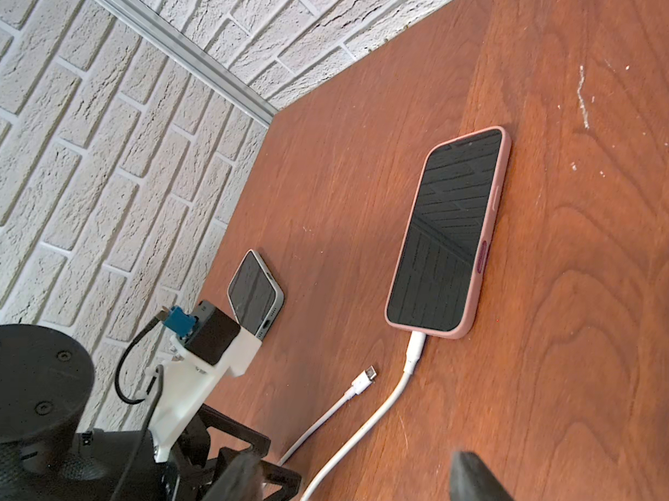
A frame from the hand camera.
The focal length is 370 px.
So which is further, pixel 567,249 or pixel 129,141?
Options: pixel 567,249 | pixel 129,141
Answer: pixel 129,141
I want to know how far pixel 523,268 is from the camera.
Options: 21.9 cm | 57.3 cm | 35.4 cm | 92.7 cm
Answer: 21.9 cm
Depth-wise, which is further back, pixel 267,258 or pixel 196,463?
Options: pixel 267,258 | pixel 196,463
Answer: pixel 267,258
What distance separates pixel 271,267 from the camera?
Options: 80.7 cm | 50.1 cm
Answer: 50.1 cm
I'd like the distance from the camera to pixel 399,138.
Options: 23.5 cm | 38.8 cm | 14.3 cm
Answer: 38.8 cm
distance from pixel 523,268 to pixel 271,267?
Options: 21.1 cm | 34.6 cm | 12.8 cm
Answer: 34.6 cm
